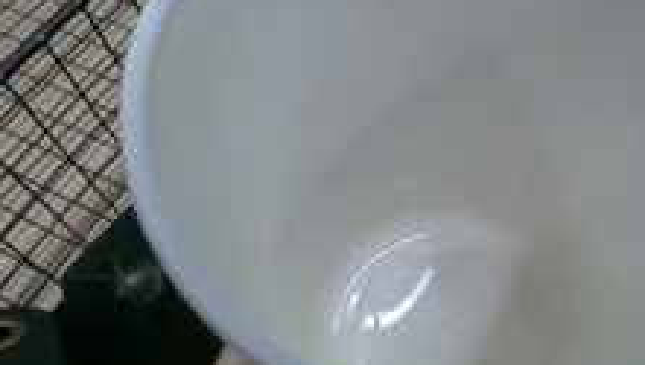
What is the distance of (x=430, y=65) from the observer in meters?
0.087

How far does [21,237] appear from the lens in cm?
24.5

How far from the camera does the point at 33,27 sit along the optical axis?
0.995 ft

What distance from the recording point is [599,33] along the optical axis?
0.071 meters

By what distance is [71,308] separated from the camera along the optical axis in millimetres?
72

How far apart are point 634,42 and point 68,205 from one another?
8.74 inches

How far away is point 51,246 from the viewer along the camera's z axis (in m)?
0.241

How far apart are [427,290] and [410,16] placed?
75 mm

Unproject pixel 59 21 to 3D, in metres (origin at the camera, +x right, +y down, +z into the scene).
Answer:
(-0.062, -0.038, 0.157)

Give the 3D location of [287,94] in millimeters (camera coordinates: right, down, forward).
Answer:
(-4, -11, 79)

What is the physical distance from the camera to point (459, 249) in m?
0.138

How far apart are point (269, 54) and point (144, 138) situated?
2.3cm

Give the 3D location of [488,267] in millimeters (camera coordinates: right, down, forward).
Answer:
(36, 18, 133)

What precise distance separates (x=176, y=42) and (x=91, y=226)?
0.199m

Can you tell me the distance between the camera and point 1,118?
27.2cm

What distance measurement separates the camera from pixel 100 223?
24.3cm
